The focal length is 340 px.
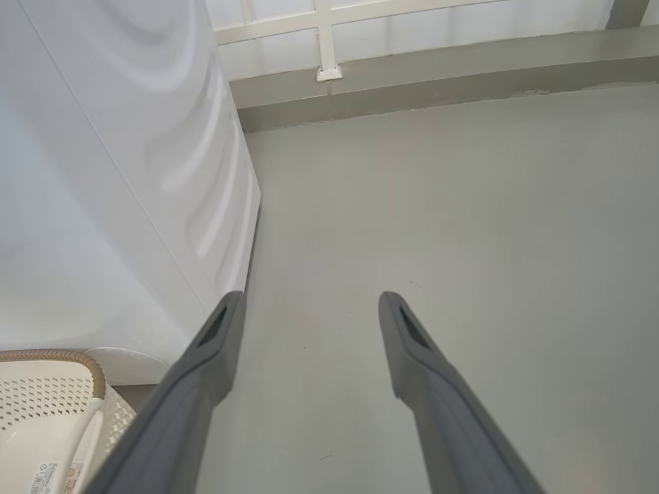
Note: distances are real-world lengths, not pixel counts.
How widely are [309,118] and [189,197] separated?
721mm

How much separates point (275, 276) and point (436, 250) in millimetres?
293

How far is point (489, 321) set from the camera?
50.6 centimetres

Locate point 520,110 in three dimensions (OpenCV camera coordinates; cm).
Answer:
(49.9, -35.8, 94.8)

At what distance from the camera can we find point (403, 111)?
1024 millimetres

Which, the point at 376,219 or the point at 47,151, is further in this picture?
the point at 376,219

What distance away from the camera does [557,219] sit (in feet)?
2.110

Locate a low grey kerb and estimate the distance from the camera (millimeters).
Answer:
(480, 75), 971 millimeters

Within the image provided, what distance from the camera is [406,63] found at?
1.102m

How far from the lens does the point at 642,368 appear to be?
43.6 cm

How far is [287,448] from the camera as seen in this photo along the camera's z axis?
400 millimetres

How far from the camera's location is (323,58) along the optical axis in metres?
1.046

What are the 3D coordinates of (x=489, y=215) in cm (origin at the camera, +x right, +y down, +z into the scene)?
(29.9, -5.8, 66.8)

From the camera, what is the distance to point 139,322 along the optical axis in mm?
330

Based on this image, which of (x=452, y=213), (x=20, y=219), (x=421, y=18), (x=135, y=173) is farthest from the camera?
(x=421, y=18)

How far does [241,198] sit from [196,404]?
22.93 inches

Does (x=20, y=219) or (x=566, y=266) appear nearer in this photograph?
(x=20, y=219)

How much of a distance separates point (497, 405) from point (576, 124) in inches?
30.25
